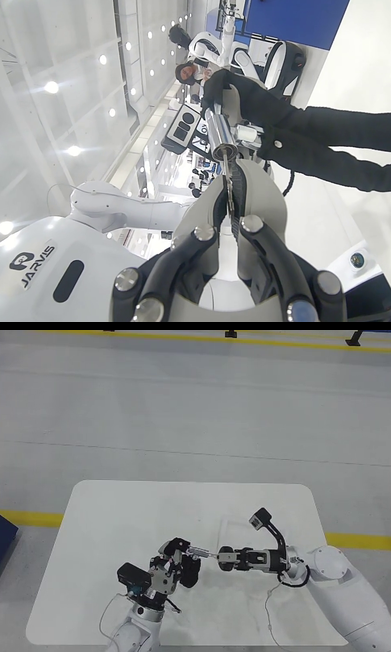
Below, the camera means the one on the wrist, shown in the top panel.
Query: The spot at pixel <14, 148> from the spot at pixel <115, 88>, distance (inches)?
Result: Estimated: 96.4 inches.
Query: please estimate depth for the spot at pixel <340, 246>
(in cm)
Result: About 110.5 centimeters from the camera.
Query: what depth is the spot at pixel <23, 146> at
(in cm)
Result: That's 338.7 centimeters.
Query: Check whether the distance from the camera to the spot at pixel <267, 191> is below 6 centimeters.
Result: No
